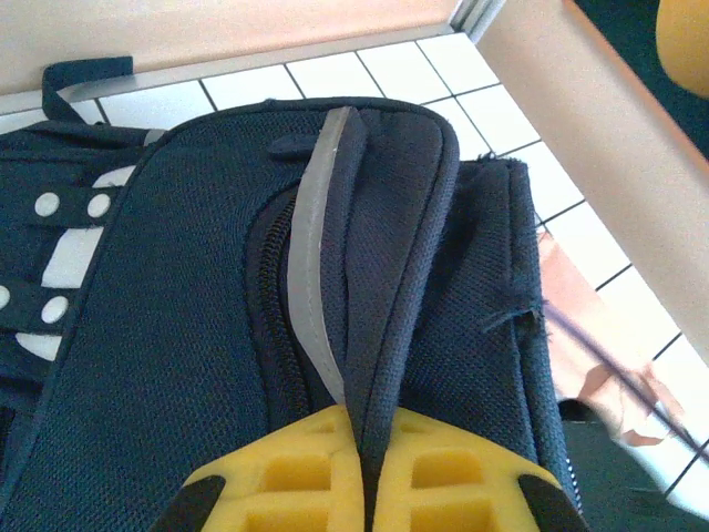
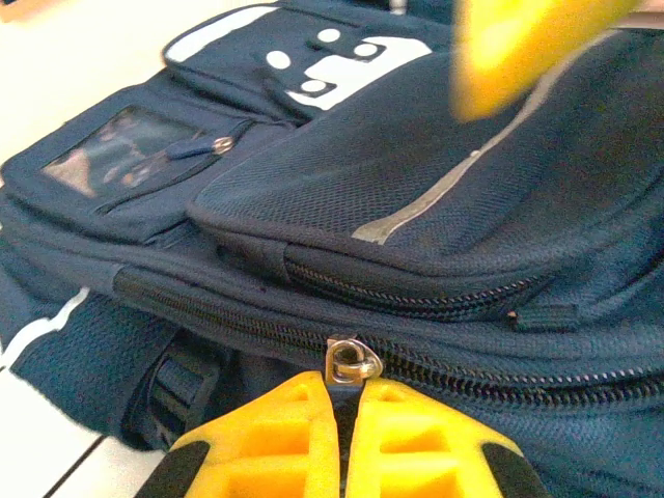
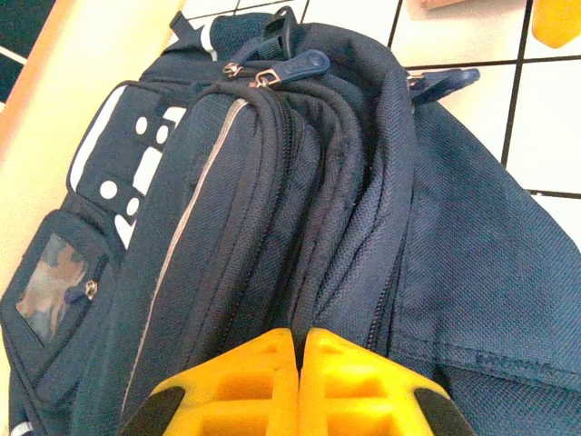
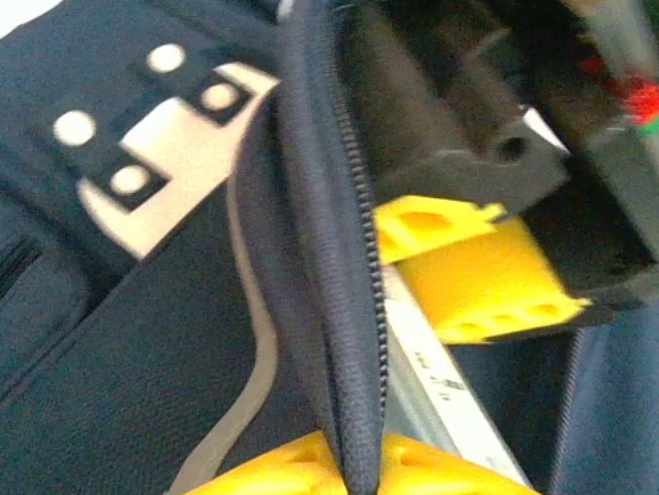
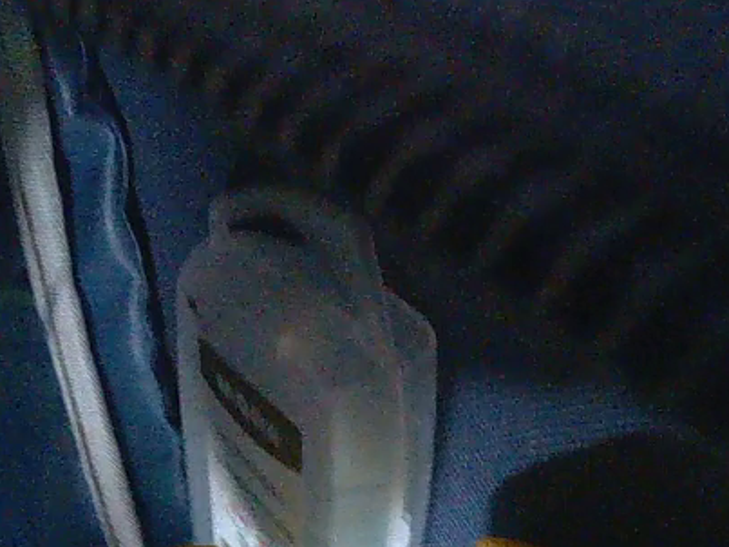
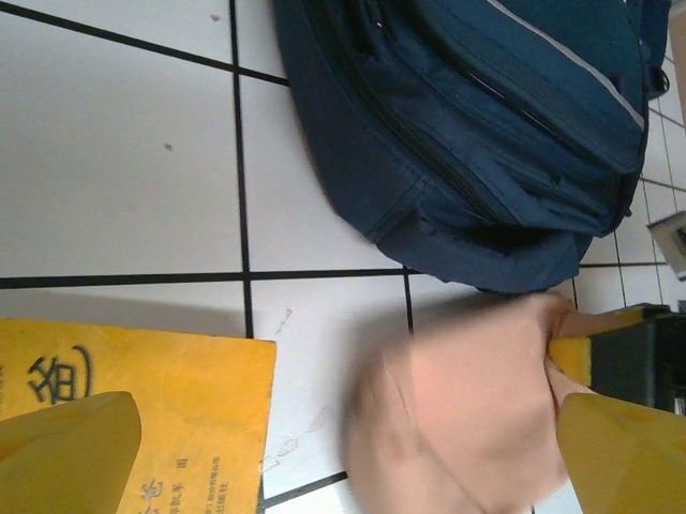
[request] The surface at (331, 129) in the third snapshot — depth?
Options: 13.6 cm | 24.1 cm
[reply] 13.6 cm
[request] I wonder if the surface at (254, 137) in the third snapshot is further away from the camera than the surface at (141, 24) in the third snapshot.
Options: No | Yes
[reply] No
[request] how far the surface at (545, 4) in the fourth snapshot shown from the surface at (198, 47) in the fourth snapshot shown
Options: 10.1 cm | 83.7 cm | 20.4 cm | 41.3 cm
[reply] 20.4 cm
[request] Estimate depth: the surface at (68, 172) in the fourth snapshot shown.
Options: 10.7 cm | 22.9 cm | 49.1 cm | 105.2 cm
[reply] 22.9 cm
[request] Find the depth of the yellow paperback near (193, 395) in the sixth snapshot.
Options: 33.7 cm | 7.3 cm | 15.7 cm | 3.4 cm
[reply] 15.7 cm
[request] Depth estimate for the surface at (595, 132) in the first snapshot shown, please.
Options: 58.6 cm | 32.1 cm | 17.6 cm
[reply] 58.6 cm
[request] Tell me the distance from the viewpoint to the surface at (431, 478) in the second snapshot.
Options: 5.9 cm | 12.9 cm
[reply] 5.9 cm
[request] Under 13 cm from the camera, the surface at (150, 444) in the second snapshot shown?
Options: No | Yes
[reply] No
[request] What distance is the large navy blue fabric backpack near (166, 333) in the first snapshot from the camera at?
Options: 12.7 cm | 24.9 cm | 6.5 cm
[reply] 12.7 cm
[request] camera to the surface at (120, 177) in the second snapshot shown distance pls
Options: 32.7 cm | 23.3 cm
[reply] 23.3 cm
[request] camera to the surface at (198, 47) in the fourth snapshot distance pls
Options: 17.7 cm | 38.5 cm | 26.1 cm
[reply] 26.1 cm
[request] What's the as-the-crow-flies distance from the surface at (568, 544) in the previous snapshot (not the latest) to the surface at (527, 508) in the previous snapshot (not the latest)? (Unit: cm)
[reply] 0.6 cm.
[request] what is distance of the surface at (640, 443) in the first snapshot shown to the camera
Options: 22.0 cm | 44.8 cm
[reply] 44.8 cm
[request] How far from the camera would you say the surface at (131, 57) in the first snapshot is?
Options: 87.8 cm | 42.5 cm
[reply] 42.5 cm
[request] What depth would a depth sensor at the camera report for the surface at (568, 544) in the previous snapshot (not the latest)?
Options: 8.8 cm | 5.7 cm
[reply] 8.8 cm
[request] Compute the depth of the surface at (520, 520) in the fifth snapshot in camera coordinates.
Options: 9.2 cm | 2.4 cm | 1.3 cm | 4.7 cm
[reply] 9.2 cm
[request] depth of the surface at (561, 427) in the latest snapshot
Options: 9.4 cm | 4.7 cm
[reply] 9.4 cm
